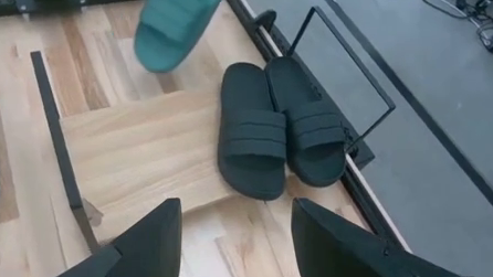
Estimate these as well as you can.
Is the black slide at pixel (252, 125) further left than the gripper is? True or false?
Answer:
False.
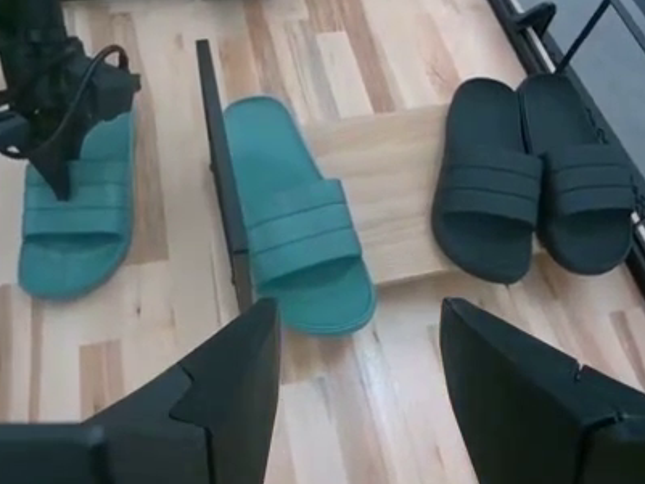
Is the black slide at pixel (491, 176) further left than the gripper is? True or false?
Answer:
False.
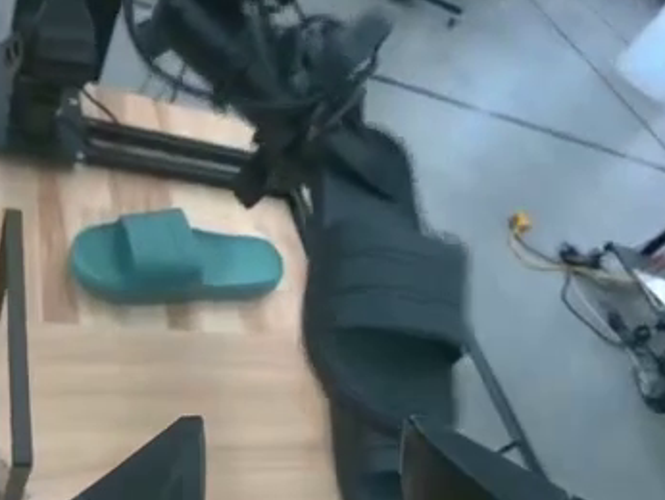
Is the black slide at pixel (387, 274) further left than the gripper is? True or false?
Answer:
False.
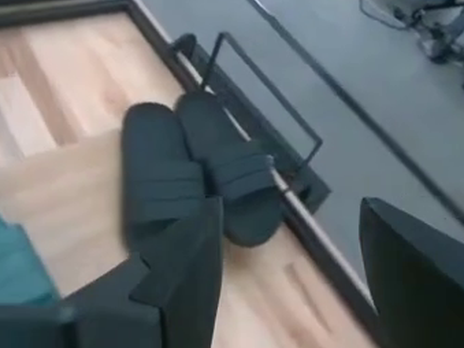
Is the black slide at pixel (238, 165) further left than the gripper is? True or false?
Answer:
True.
